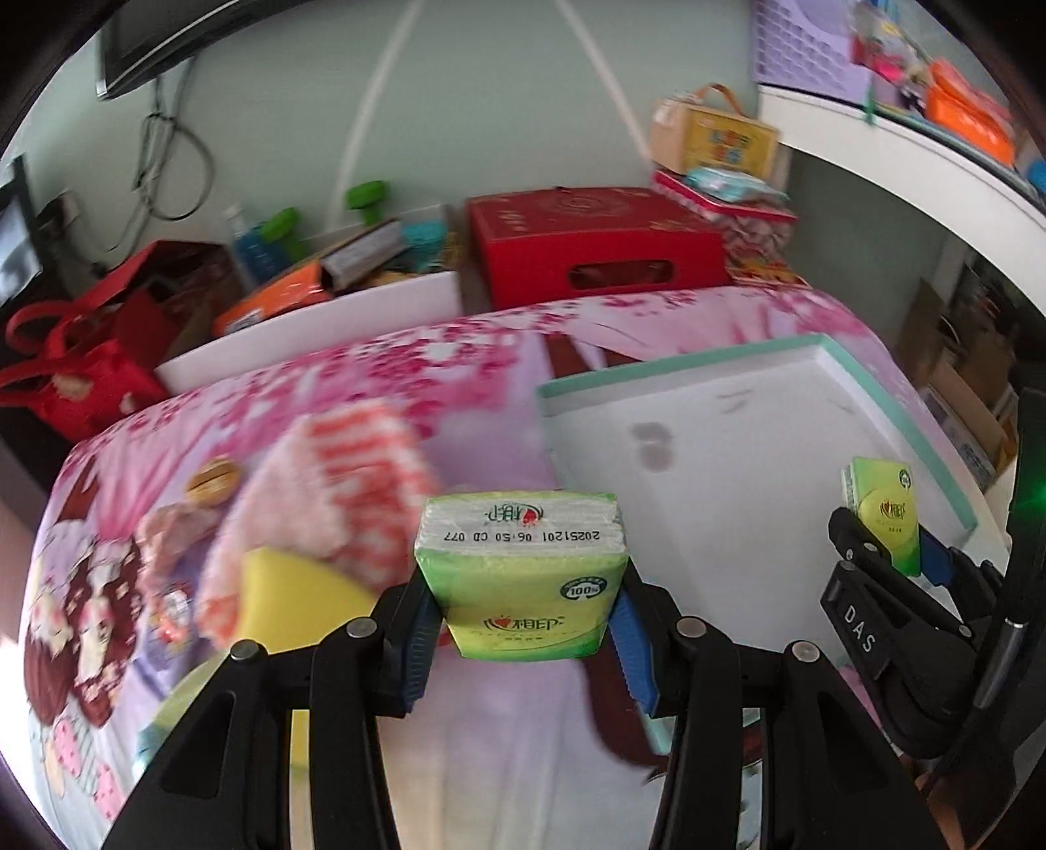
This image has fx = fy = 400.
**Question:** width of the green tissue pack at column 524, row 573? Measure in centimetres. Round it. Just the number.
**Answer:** 5

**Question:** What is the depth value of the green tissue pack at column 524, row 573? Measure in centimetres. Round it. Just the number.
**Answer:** 9

